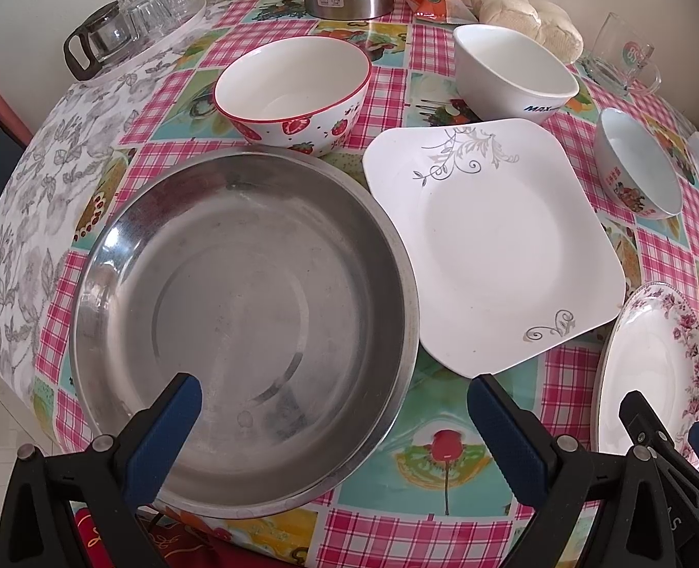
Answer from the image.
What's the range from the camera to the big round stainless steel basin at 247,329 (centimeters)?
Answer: 19.1 cm
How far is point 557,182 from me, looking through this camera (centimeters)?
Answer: 19.7 cm
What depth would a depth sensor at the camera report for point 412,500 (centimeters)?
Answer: 15.4 cm
